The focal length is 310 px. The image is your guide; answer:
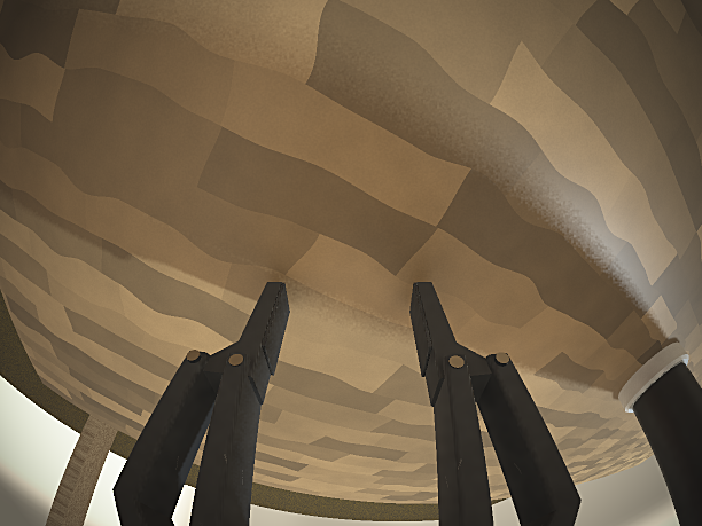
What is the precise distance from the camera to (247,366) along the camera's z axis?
0.08 meters

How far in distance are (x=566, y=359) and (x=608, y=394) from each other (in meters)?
0.13

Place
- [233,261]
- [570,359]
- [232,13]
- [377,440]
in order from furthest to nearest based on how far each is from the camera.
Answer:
[377,440]
[570,359]
[233,261]
[232,13]

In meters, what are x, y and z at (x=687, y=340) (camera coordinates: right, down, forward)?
(0.352, 0.082, 0.170)

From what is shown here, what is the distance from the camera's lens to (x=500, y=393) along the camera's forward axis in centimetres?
7.4

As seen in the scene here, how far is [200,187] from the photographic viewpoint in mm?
101

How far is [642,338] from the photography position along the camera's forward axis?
0.513 feet

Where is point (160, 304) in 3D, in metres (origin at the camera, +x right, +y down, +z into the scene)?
(-0.097, 0.021, 0.133)

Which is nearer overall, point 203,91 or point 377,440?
point 203,91

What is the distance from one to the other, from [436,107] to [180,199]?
0.321ft

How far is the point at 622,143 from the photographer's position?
3.35 inches

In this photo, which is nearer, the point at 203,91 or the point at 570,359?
the point at 203,91

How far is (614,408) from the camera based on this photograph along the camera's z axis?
224 mm

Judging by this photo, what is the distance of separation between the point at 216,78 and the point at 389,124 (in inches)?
2.33

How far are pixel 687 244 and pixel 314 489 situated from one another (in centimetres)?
43.5

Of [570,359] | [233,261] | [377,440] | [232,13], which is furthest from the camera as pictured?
[377,440]

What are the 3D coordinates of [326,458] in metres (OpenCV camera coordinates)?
(-0.023, 0.175, 0.233)

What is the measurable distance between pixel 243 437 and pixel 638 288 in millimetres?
215

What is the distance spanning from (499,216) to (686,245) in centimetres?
15.9

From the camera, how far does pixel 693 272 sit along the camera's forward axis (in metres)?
0.12

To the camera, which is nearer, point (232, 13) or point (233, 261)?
point (232, 13)

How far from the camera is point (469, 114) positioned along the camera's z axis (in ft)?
0.28

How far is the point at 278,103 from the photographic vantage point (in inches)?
3.39
